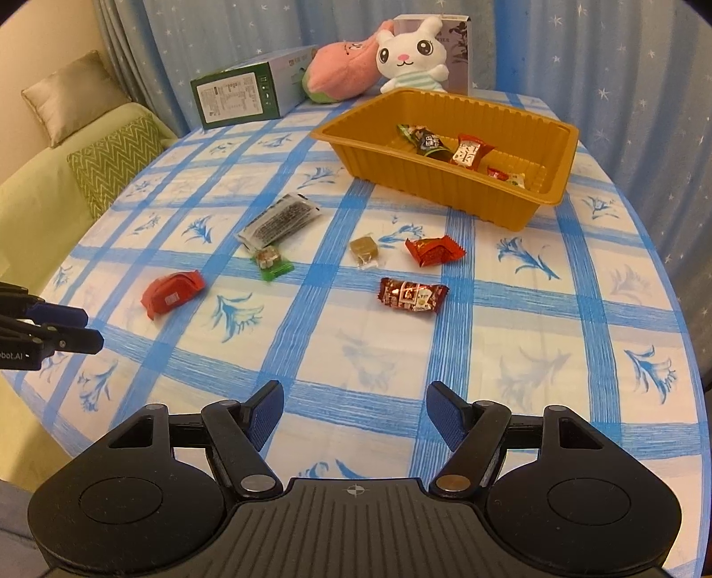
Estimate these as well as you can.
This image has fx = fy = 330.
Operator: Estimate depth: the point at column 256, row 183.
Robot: Approximately 414 mm.
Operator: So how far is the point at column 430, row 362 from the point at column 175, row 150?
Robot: Straight line: 666 mm.
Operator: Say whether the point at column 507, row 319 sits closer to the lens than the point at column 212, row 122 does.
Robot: Yes
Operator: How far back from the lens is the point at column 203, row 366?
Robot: 244 mm, roughly.
